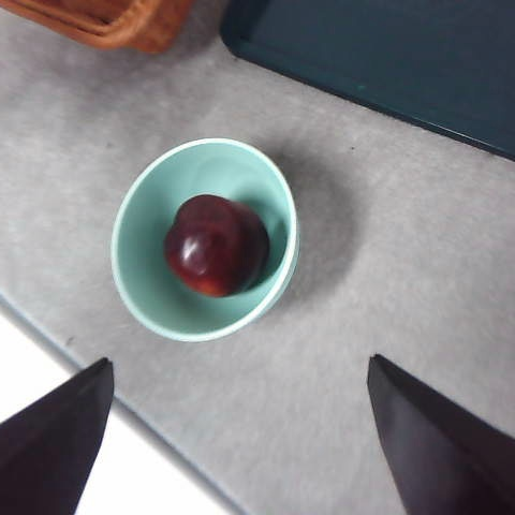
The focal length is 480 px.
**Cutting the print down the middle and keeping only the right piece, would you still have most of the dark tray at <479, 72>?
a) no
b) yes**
b) yes

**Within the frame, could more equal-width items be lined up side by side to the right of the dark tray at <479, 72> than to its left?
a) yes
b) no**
b) no

